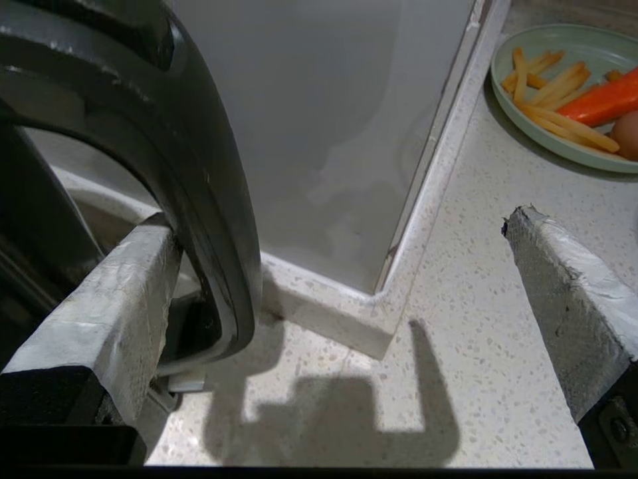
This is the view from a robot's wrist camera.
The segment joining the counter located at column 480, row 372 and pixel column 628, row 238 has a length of 7 inches.
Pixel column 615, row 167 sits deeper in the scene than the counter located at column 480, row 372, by 3 inches.
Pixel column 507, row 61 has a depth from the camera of 16 inches.
